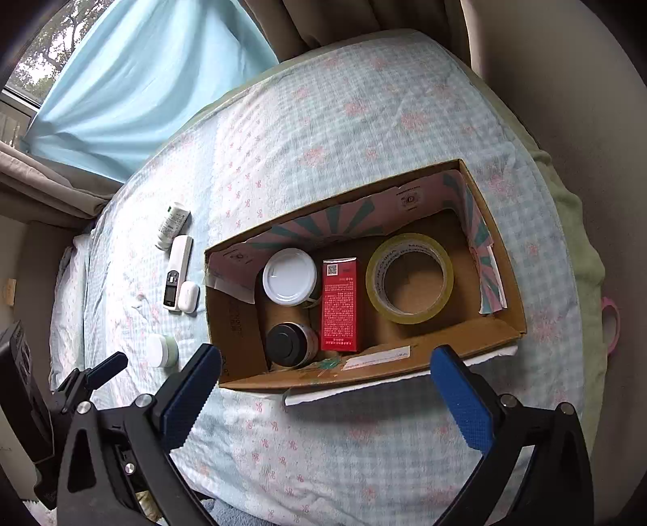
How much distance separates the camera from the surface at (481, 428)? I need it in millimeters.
roughly 61 mm

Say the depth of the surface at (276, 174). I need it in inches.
roughly 15.7 in

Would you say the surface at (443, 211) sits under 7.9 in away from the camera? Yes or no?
no

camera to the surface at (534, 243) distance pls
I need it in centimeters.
roughly 22.4 cm

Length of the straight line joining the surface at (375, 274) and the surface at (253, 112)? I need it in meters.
roughly 0.483 m

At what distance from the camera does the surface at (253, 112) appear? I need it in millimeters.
roughly 470 mm

